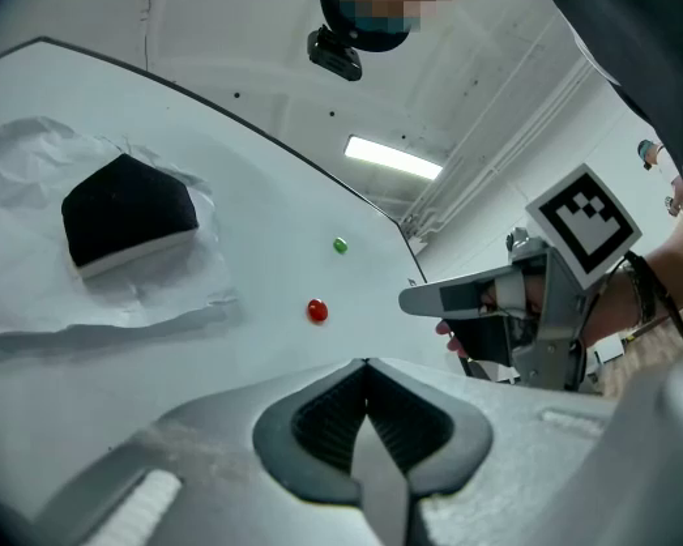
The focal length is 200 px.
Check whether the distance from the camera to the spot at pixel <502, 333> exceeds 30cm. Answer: no
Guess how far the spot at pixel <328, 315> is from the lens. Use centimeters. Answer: 26cm
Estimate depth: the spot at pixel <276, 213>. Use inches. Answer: 11in
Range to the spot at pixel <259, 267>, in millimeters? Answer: 220mm
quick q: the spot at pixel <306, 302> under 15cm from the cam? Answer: no
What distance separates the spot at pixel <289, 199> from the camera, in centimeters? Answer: 33cm
